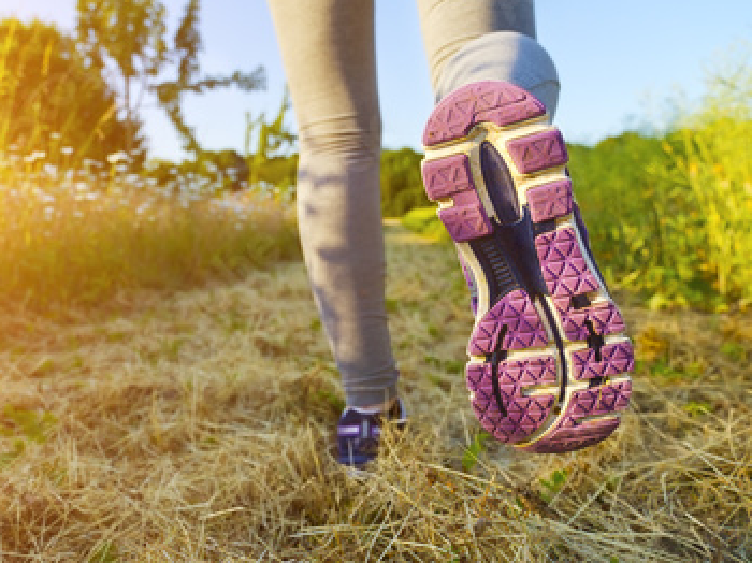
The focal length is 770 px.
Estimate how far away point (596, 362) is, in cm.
60.7
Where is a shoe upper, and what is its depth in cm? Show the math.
Location: (364, 432)
Opposite edges: (338, 456), (400, 402)
Apparent span = √((400 - 338)² + (456 - 402)²) = 82 px
Actual span ≈ 10.0 cm
Depth = focal length × actual span / apparent span = 770 × 10.0 / 82 = 93.9 cm
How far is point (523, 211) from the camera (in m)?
0.62
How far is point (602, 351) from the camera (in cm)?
60.6
